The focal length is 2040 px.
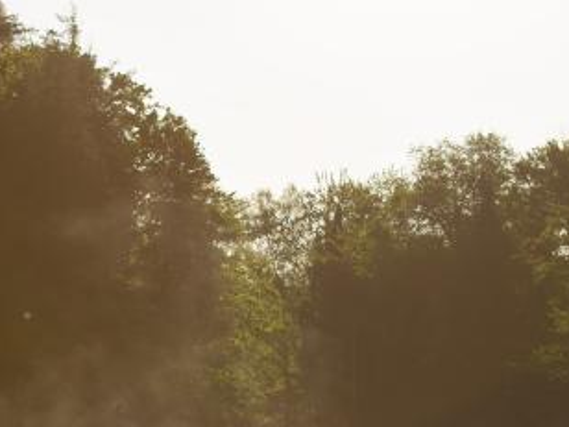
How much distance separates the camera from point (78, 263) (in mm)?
72053

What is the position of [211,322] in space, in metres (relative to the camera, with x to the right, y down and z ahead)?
(-2.74, 4.09, 76.81)

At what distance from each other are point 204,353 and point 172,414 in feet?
8.88

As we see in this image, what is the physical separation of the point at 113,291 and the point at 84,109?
21.7ft

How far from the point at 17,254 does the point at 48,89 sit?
6.15 metres

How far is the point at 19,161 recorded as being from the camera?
7141cm

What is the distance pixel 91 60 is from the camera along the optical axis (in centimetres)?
7539

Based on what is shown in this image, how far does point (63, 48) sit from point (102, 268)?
8404mm

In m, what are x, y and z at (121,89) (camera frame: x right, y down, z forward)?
(-6.30, -4.79, 78.83)

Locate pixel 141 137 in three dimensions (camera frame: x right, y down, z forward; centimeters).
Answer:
(-557, -296, 7960)

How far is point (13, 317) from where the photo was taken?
7053 cm

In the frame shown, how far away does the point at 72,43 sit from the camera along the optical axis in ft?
249

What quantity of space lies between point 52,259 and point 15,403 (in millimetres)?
5244

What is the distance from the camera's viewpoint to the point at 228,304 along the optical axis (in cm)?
7990

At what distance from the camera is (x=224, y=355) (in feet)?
262

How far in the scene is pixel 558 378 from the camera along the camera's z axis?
266ft

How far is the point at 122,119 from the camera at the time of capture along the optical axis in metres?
77.7
